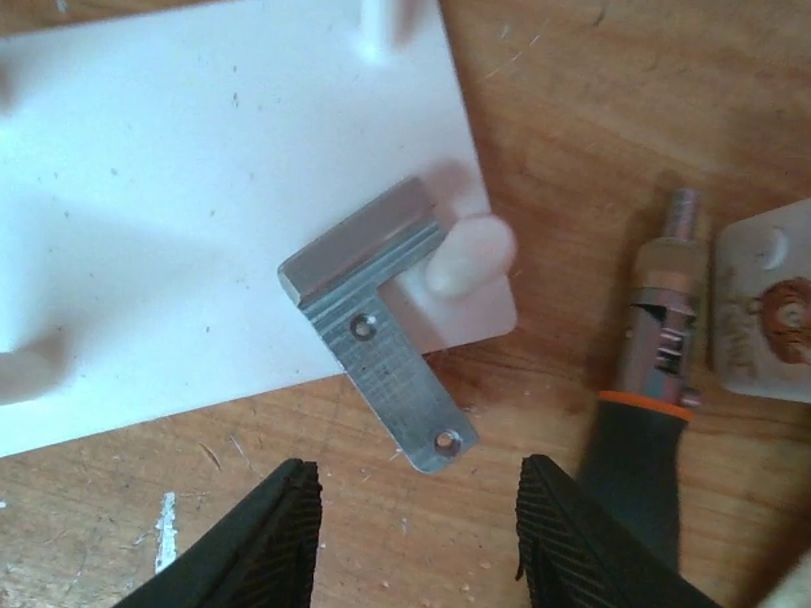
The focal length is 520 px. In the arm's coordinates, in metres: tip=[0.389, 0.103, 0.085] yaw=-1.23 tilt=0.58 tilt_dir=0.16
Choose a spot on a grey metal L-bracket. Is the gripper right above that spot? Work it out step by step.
Grey metal L-bracket: at (374, 332)
Going straight down, the gripper lands at: (403, 438)
Error right in the image ≈ -0.009 m
Error up in the image ≈ 0.030 m
Image right, in the arm's axes = (cos(yaw), sin(yaw)) = (cos(-1.23), sin(-1.23)) = (0.334, -0.942)
Image up, in the arm's axes = (-sin(yaw), cos(yaw)) = (0.942, 0.334)
Move = error right × image right + error up × image up = -0.009 × (0.334, -0.942) + 0.030 × (0.942, 0.334) = (0.025, 0.018) m
Target = tip + move = (0.389, 0.103) + (0.025, 0.018) = (0.414, 0.121) m
Distance to move = √(0.025² + 0.018²) = 0.031 m
Lined up (within 0.02 m)? 0.031 ≥ 0.02, so no
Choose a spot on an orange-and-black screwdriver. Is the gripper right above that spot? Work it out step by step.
Orange-and-black screwdriver: at (647, 426)
Going straight down, the gripper lands at: (403, 438)
Error right in the image ≈ 0.071 m
Error up in the image ≈ 0.002 m
Image right, in the arm's axes = (cos(yaw), sin(yaw)) = (cos(-1.23), sin(-1.23)) = (0.334, -0.942)
Image up, in the arm's axes = (-sin(yaw), cos(yaw)) = (0.942, 0.334)
Move = error right × image right + error up × image up = 0.071 × (0.334, -0.942) + 0.002 × (0.942, 0.334) = (0.026, -0.066) m
Target = tip + move = (0.389, 0.103) + (0.026, -0.066) = (0.415, 0.037) m
Distance to move = √(0.026² + (-0.066)²) = 0.071 m
Lined up (within 0.02 m)? 0.071 ≥ 0.02, so no
